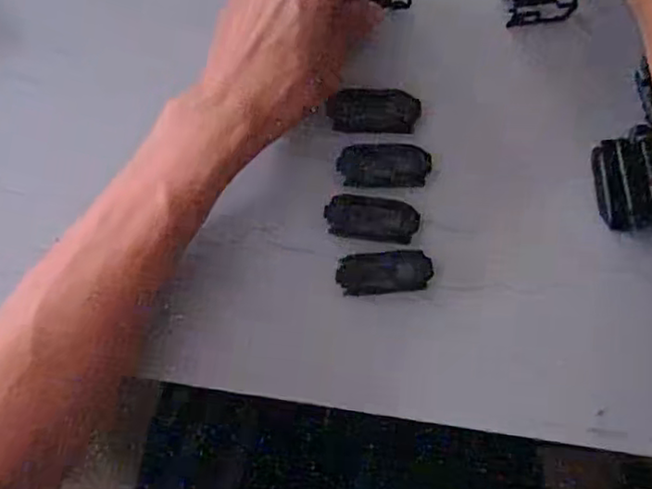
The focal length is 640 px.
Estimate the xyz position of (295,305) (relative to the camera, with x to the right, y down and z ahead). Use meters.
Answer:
(-0.018, 0.035, 0.375)

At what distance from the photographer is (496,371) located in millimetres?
376

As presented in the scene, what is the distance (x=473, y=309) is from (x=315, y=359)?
98 mm

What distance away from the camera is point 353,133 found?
35.1 centimetres

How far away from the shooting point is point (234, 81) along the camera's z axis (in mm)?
297

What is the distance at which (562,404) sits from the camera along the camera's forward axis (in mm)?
360

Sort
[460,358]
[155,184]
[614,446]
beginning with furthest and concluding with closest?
[460,358] → [614,446] → [155,184]

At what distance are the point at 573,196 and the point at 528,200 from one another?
25mm

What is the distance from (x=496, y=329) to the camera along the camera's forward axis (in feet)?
1.24

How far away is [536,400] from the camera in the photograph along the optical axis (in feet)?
1.20

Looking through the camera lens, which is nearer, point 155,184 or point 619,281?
point 155,184

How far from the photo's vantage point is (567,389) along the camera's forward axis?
1.181 ft

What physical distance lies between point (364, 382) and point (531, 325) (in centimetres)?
10.3

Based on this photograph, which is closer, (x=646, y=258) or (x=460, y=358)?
(x=646, y=258)

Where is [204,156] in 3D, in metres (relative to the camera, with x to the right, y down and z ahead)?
(-0.055, -0.039, 0.290)

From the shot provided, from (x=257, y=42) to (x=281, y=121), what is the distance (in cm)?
3.8

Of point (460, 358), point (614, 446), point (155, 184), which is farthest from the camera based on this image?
point (460, 358)

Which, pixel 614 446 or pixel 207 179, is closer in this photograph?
pixel 207 179

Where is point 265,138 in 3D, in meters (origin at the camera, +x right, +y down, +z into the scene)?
(-0.029, -0.050, 0.304)

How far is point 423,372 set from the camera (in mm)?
385

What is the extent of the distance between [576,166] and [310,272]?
16.5cm

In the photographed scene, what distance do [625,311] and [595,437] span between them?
7.0 cm

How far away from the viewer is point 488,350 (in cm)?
37.8
